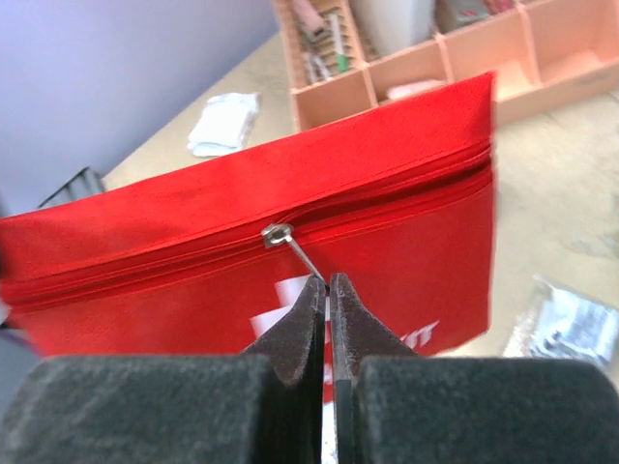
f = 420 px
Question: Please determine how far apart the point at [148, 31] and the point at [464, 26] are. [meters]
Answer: Roughly 0.421 m.

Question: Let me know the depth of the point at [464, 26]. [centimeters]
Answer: I'd estimate 42.4 cm.

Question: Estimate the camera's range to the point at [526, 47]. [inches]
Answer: The depth is 16.0 in.

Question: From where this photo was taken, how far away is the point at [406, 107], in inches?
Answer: The depth is 5.5 in.

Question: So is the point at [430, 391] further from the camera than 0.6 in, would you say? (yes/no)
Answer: yes

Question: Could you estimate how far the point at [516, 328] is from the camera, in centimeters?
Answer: 35.4 cm.

